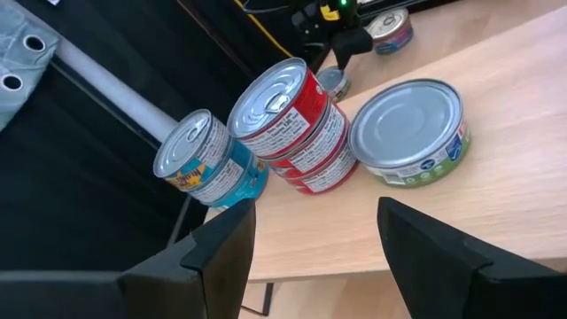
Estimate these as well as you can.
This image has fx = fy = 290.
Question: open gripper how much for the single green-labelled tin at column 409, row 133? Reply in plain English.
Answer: Probably around 80 mm.

